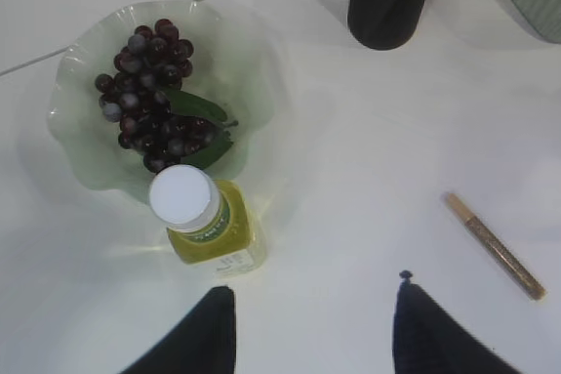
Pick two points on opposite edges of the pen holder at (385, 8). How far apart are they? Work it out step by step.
Actual span ~ 7.9 cm
Opposite edges: (347, 12), (420, 12)
Span in the image = 420 - 347 = 73 px
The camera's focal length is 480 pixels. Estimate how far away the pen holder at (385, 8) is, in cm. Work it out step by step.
Depth = focal length * actual span / span in the image = 480 * 7.9 / 73 = 51.9 cm
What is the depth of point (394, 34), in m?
0.525
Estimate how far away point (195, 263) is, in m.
0.365
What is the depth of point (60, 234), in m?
0.496
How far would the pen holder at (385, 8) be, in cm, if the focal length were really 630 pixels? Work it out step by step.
Depth = focal length * actual span / span in the image = 630 * 7.9 / 73 = 68.2 cm
